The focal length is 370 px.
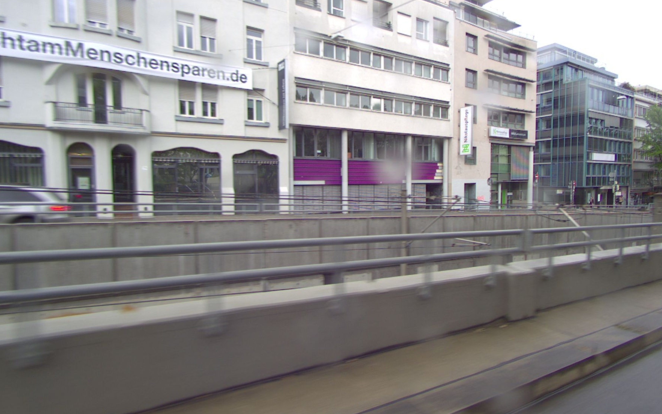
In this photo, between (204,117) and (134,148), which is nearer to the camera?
(134,148)

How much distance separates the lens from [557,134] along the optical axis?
4902cm

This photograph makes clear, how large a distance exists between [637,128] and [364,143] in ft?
175

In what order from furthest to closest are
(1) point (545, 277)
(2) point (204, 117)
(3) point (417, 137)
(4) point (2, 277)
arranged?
1. (3) point (417, 137)
2. (2) point (204, 117)
3. (4) point (2, 277)
4. (1) point (545, 277)

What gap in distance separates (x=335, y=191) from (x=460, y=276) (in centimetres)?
1280

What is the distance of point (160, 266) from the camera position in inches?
387

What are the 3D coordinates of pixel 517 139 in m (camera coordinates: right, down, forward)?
(19.38, -6.73, 38.61)

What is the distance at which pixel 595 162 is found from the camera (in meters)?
50.0

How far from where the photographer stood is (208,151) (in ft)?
70.6

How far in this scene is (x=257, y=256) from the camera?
443 inches

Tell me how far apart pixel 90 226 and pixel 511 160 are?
128 ft

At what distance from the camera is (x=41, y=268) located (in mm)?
8513

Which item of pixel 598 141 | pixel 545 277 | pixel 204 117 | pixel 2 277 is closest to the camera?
pixel 545 277

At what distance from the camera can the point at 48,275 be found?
858cm

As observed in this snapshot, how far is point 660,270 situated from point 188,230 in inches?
408

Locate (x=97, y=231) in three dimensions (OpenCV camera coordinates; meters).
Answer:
(-5.74, 0.58, 9.03)

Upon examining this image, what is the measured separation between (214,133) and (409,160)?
16.5m

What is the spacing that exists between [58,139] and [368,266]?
15436 millimetres

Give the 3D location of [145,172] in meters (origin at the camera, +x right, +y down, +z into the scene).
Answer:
(-9.69, -1.72, 19.22)

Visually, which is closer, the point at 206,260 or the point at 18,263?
the point at 18,263

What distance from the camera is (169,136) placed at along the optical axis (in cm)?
1991

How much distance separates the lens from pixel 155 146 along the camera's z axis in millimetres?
19587

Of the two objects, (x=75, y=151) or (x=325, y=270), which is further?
(x=75, y=151)
